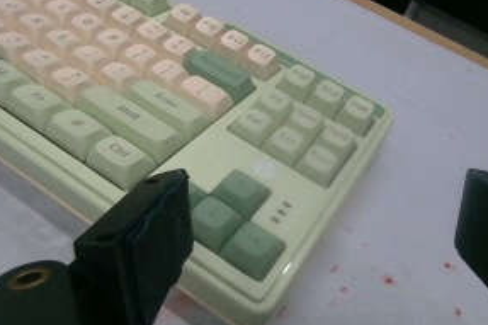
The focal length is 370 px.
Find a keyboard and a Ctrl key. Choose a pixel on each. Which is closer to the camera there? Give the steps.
Keyboard: pixel (104, 85), depth: about 17.9 cm
Ctrl key: pixel (116, 159), depth: about 14.9 cm
Comparison: 14.9 < 17.9
Closer: Ctrl key
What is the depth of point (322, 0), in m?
0.401
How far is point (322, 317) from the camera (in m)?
0.159
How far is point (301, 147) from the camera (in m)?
0.181
